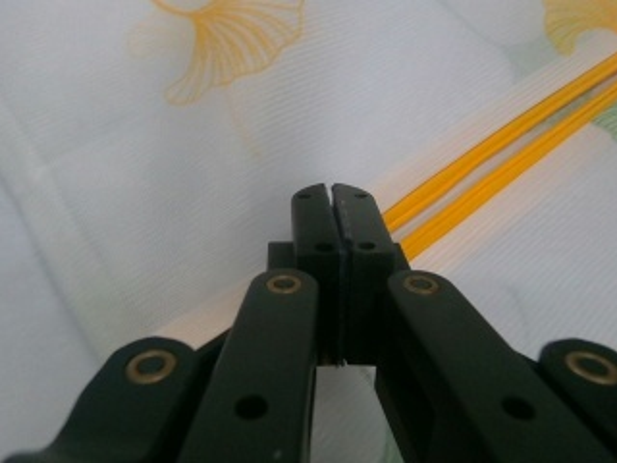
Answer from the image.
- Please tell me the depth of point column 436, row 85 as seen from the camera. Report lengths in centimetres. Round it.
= 13
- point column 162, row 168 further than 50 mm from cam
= yes
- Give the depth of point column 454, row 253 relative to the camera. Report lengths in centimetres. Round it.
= 11
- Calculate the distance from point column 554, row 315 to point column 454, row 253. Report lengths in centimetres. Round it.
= 3
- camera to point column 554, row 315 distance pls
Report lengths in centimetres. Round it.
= 11
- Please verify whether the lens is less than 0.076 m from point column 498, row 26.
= no
